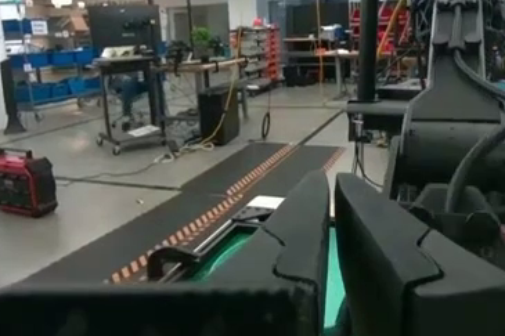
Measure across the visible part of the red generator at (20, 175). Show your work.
Real size ≈ 44.8 cm
Endpoints: (20, 150), (20, 213)
Size in the image = 213 − 150 = 63 px
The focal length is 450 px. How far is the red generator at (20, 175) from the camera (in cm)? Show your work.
Depth = focal length × real size ÷ size in the image = 450 × 44.8 ÷ 63 = 320.0 cm
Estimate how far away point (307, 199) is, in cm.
8.6
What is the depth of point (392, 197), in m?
0.27
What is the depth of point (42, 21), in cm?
527.1
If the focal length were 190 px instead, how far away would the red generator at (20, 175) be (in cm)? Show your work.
Depth = focal length × real size ÷ size in the image = 190 × 44.8 ÷ 63 = 135.1 cm
